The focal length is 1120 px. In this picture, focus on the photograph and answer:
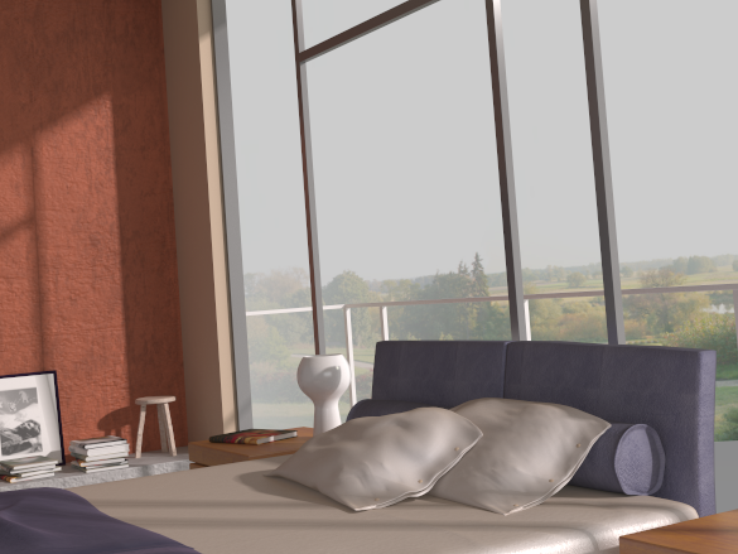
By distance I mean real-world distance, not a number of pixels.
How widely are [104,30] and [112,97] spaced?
1.38ft

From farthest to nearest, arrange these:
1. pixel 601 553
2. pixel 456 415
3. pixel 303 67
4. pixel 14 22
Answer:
pixel 14 22 → pixel 303 67 → pixel 456 415 → pixel 601 553

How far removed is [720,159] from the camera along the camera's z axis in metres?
22.5

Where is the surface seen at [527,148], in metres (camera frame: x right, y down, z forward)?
(3.29, -2.66, 23.07)

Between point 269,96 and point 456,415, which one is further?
point 269,96

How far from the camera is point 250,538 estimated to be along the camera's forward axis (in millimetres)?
2793

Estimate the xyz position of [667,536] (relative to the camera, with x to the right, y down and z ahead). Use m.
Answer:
(0.66, 0.58, 2.52)

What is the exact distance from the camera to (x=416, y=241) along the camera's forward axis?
76.9 ft

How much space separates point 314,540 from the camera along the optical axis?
271 cm

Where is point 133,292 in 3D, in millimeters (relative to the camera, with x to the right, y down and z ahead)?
(-1460, 92, 6929)

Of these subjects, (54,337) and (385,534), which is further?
(54,337)

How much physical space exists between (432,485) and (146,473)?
3.53 metres

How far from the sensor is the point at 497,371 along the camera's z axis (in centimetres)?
372

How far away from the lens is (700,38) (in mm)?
22523

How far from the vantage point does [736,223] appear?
22424 mm

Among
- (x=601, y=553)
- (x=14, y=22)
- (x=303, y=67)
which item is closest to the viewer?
(x=601, y=553)

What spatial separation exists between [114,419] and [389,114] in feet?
56.9

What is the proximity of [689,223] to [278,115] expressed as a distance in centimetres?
885

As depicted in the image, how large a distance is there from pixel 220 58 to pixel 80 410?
2.27 metres

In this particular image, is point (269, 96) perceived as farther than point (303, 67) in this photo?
Yes

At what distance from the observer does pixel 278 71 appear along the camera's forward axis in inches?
941

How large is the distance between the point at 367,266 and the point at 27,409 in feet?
56.5

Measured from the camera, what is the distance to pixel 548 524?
107 inches
